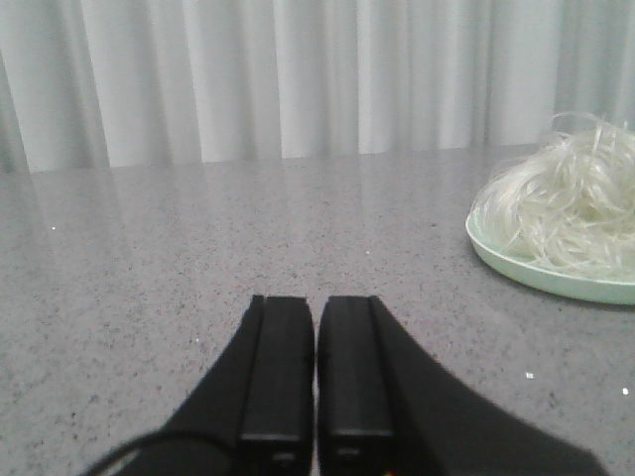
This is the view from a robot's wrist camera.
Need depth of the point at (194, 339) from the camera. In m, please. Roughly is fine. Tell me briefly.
Depth: 0.31 m.
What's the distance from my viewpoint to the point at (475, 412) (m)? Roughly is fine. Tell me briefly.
0.07 m, roughly.
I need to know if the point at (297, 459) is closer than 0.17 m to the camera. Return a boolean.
True
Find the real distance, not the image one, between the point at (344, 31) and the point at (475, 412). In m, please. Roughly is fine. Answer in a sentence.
My estimate is 0.74 m.
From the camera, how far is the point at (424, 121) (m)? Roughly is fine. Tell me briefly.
Depth: 0.79 m.
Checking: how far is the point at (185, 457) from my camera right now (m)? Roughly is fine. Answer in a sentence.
I'd say 0.06 m.
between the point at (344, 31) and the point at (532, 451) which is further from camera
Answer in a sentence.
The point at (344, 31) is deeper.
